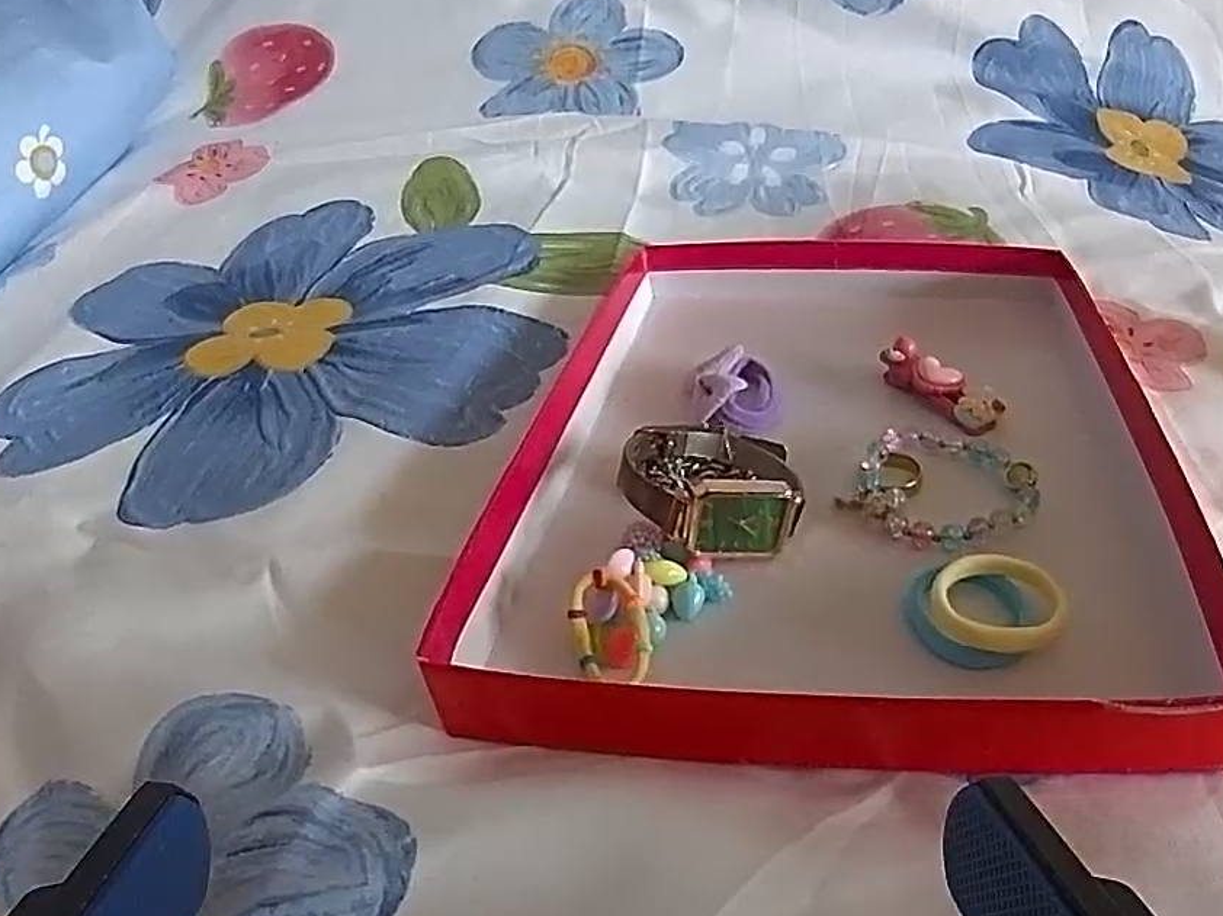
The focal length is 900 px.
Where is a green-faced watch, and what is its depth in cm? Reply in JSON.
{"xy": [726, 497], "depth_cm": 26.2}
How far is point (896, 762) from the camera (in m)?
0.197
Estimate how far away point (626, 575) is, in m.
0.255
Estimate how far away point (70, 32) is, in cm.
52.7
